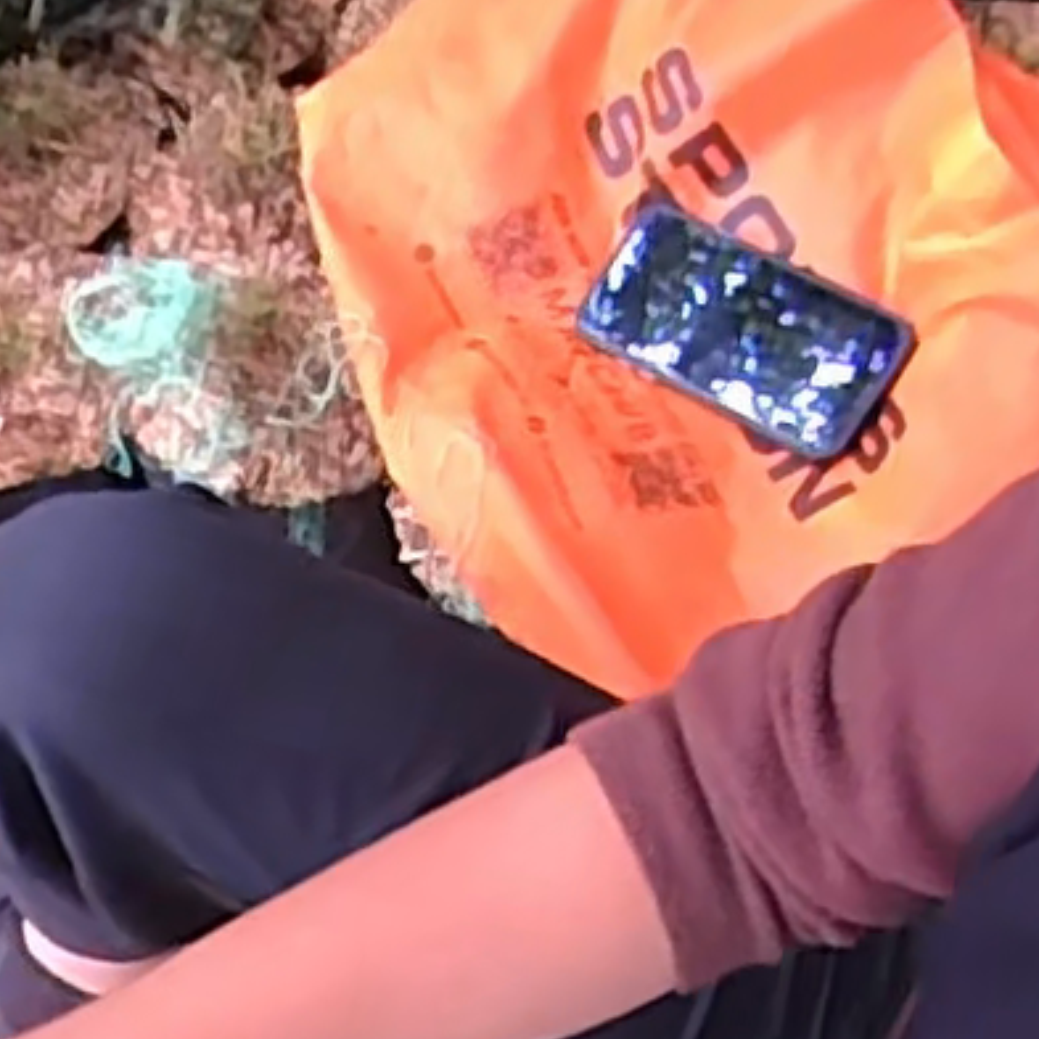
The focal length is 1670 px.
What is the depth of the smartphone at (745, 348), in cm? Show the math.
Edge pixels: (610, 258), (882, 408)
Actual size across the view ~ 14.7 cm
Apparent size = sqrt((882 - 610)**2 + (408 - 258)**2) = 311 px
Distance from the camera = focal length * actual size / apparent size = 1670 * 14.7 / 311 = 78.9 cm
